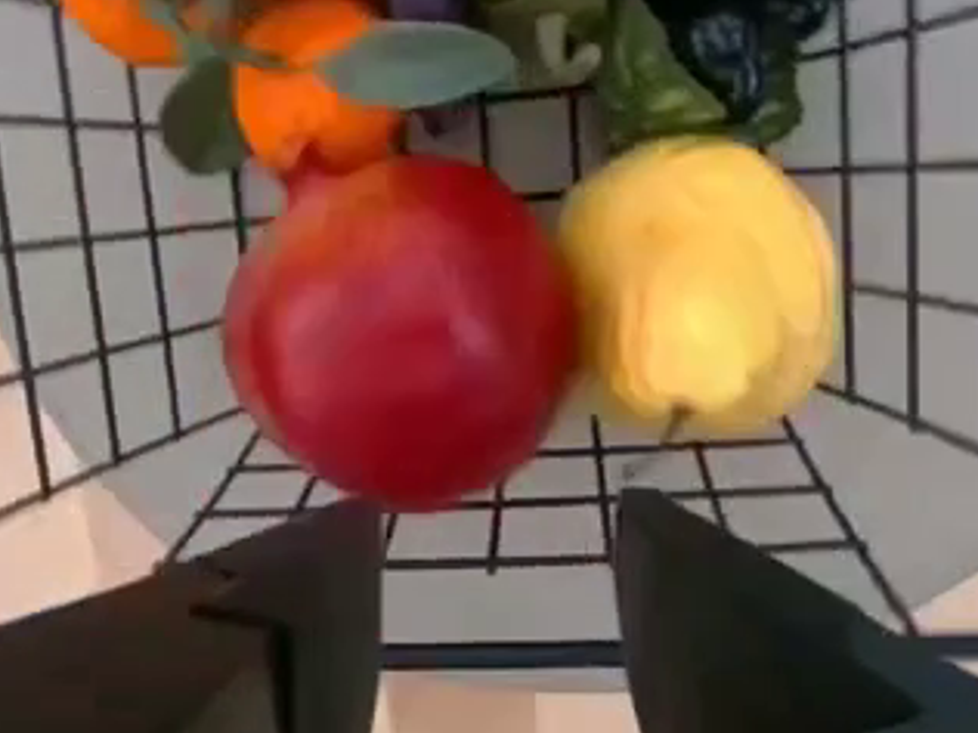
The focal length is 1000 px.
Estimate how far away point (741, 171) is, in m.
0.200
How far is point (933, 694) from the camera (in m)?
0.061
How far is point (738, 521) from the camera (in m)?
0.288
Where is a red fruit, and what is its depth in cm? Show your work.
Position in the image: (394, 323)
Opposite edges: (274, 223), (542, 433)
Size in the image = sqrt((542 - 274)^2 + (433 - 223)^2) = 340 px
Actual size: about 7.2 cm
Distance from the camera = focal length * actual size / size in the image = 1000 * 7.2 / 340 = 21.2 cm
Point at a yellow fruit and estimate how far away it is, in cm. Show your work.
Position in the image: (697, 286)
Opposite edges: (674, 141), (737, 431)
Size in the image = sqrt((737 - 674)^2 + (431 - 141)^2) = 297 px
Actual size: about 6.1 cm
Distance from the camera = focal length * actual size / size in the image = 1000 * 6.1 / 297 = 20.5 cm
